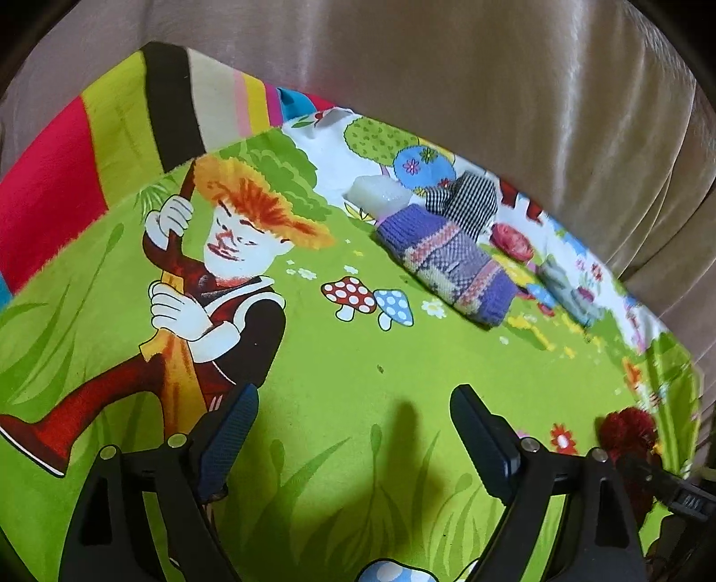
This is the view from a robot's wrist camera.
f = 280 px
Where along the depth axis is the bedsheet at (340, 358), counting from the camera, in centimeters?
Roughly 14.9 cm from the viewpoint.
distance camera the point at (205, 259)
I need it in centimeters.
About 15.3 cm.
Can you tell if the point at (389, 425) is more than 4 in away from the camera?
Yes.
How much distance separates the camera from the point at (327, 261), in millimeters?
About 201 mm.
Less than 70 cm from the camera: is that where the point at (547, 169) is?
Yes.
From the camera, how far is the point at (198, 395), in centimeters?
Depth: 11.0 cm.
